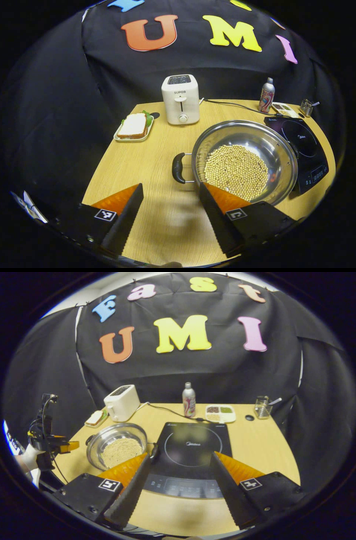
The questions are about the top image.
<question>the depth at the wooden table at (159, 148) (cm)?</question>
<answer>34.0 centimeters.</answer>
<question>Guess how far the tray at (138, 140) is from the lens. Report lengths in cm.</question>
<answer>Estimated at 36.0 centimeters.</answer>
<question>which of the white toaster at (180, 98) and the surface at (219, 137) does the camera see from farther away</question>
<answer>The farther one is the white toaster at (180, 98).</answer>
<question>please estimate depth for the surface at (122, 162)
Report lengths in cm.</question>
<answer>I'd say 30.6 centimeters.</answer>
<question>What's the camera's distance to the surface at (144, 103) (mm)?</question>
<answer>About 637 millimeters.</answer>
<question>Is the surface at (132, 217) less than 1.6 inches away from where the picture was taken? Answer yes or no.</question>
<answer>No</answer>
